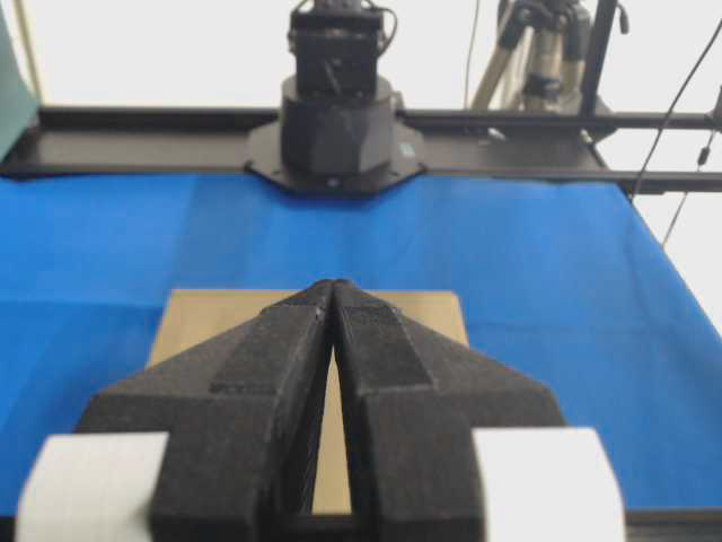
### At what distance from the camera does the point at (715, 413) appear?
43.8 centimetres

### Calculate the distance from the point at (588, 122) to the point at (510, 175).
18.9 centimetres

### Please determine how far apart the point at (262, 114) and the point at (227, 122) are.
4.2 centimetres

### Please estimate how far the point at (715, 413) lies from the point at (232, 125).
59.1 centimetres

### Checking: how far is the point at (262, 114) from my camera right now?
83.2 centimetres

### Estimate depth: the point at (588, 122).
85.5 centimetres

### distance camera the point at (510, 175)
73.4 centimetres

